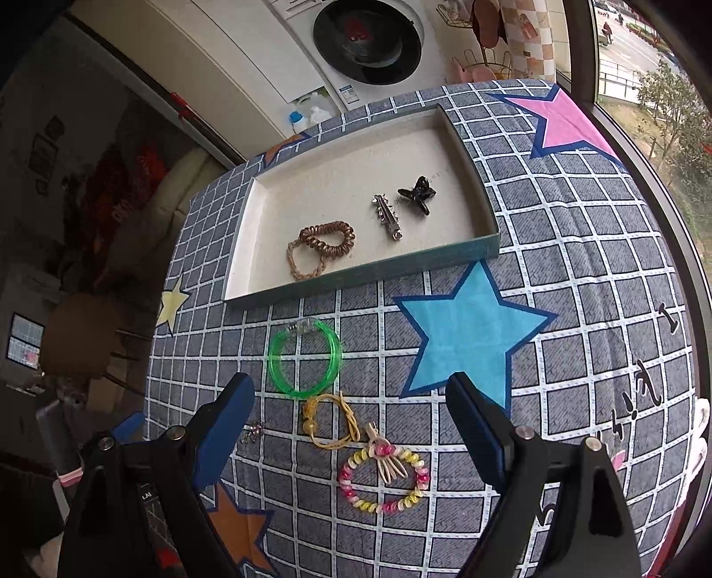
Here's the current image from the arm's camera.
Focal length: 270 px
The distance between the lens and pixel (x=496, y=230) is 7.2 inches.
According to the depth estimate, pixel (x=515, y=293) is 7.6 inches from the camera.
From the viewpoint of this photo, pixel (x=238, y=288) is 12.5 inches away.
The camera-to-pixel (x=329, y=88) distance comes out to 43.0 inches.
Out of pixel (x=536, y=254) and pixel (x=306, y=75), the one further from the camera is pixel (x=306, y=75).
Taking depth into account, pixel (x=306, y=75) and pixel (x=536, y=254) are 56.3 inches apart.
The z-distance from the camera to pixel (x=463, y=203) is 9.3 inches.
